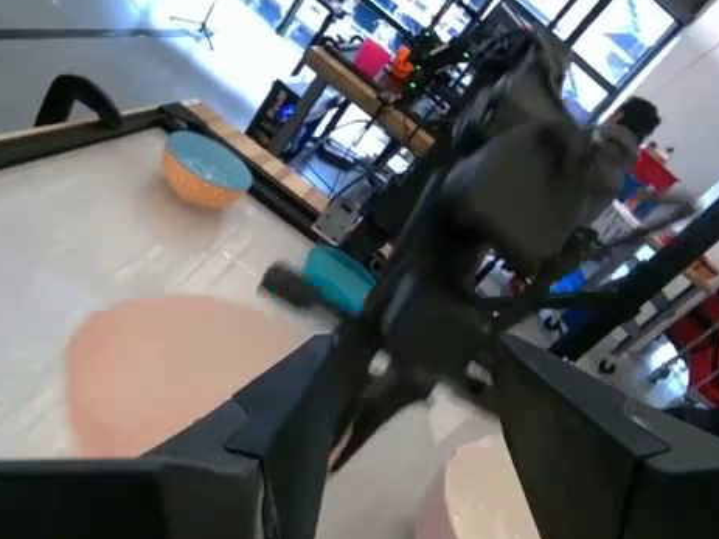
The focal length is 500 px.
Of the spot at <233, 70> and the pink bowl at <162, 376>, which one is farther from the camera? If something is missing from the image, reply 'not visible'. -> spot at <233, 70>
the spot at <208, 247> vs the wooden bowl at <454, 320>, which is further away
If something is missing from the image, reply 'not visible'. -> not visible
